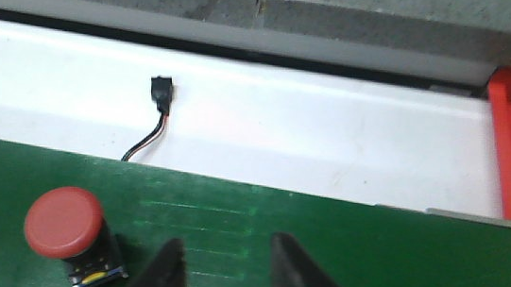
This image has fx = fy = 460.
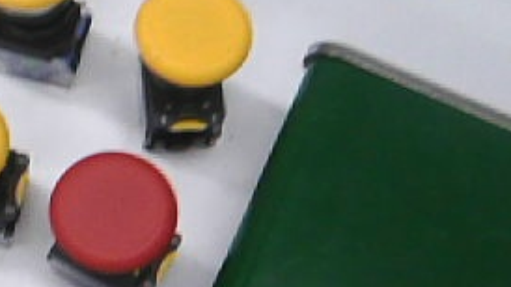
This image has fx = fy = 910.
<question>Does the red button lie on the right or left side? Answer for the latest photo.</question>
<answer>left</answer>
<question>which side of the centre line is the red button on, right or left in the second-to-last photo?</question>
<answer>left</answer>
